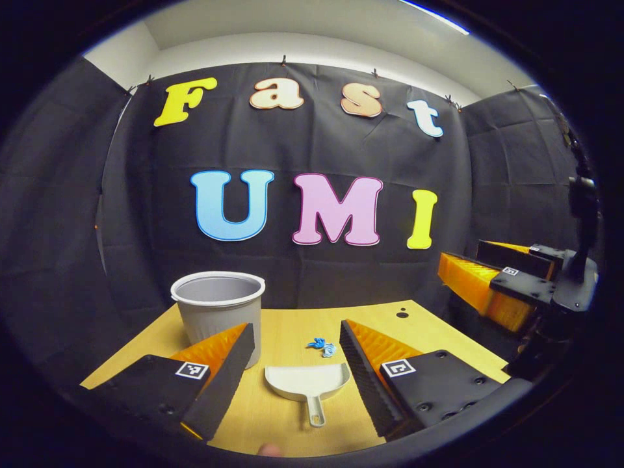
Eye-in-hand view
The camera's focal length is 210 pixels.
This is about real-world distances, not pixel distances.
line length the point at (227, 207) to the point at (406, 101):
1.16 m
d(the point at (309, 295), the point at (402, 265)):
0.44 m
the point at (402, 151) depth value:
0.85 m
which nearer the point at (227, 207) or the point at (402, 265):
the point at (227, 207)
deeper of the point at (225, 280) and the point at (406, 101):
the point at (406, 101)
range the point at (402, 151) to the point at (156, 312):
1.46 m
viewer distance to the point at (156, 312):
0.72 m
